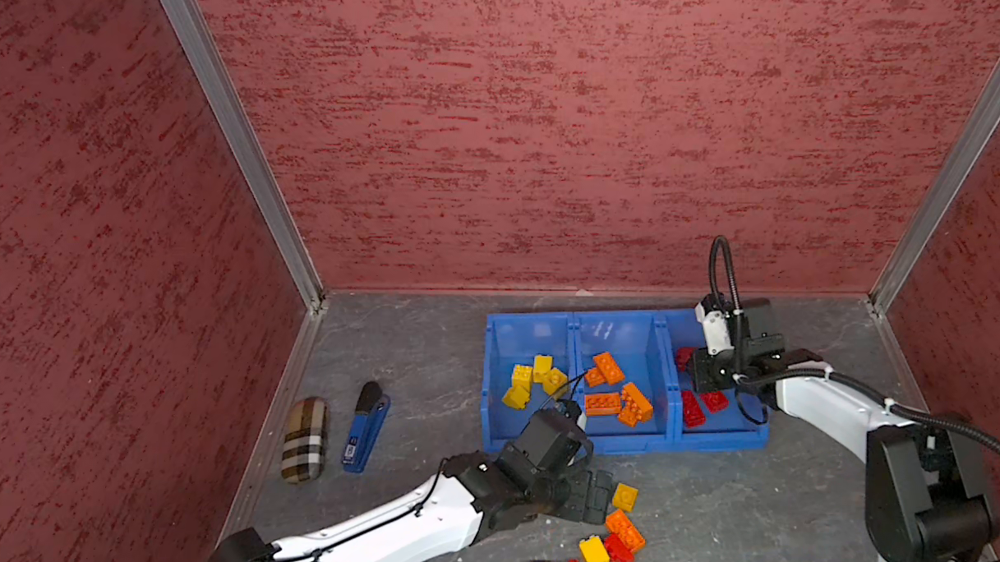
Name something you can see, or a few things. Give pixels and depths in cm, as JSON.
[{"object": "plaid brown glasses case", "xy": [306, 423], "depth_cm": 100.1}]
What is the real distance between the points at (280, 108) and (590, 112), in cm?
50.2
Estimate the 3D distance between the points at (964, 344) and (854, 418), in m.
0.585
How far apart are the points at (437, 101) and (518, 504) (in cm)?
66.6
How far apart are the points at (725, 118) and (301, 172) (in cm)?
73.6
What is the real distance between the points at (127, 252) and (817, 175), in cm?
105.2
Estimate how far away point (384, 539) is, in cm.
50.1
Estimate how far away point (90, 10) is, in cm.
69.2
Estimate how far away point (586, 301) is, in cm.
122.9
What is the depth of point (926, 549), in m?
0.515
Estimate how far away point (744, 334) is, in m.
0.785
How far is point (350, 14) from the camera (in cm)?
84.2
